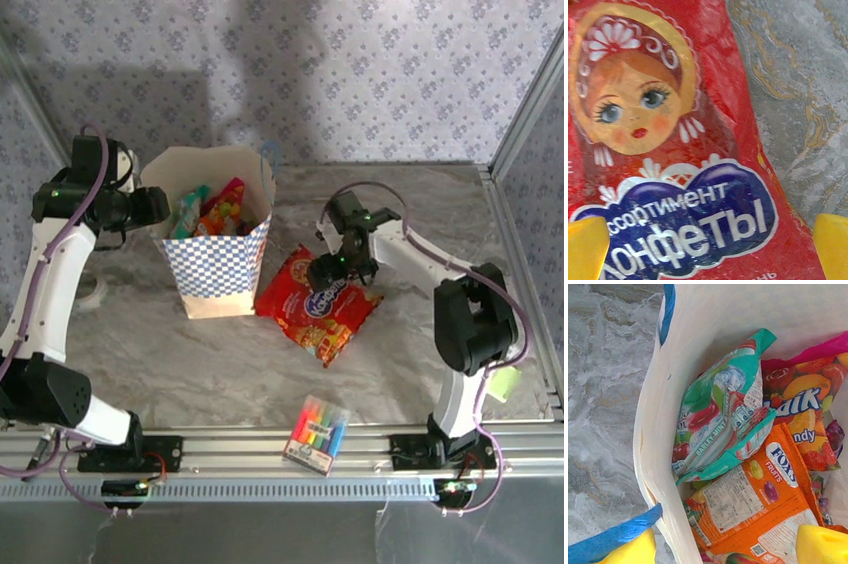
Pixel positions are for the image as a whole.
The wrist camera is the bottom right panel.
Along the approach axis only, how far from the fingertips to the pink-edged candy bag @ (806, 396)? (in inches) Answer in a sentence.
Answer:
The gripper's remaining advance to be level with the pink-edged candy bag @ (806, 396) is 6.7 in.
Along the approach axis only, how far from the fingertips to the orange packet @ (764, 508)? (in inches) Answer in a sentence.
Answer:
The gripper's remaining advance to be level with the orange packet @ (764, 508) is 4.6 in.
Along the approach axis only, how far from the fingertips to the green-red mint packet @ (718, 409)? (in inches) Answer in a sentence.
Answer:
The gripper's remaining advance to be level with the green-red mint packet @ (718, 409) is 6.2 in.
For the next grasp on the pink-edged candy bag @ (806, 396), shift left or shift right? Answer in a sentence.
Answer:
Horizontally, the pink-edged candy bag @ (806, 396) is offset from the gripper to the right.
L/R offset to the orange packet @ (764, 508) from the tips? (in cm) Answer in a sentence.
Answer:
Lining my fingers up with the orange packet @ (764, 508) takes a sideways move of 3.6 cm right.
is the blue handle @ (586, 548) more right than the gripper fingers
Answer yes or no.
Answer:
no
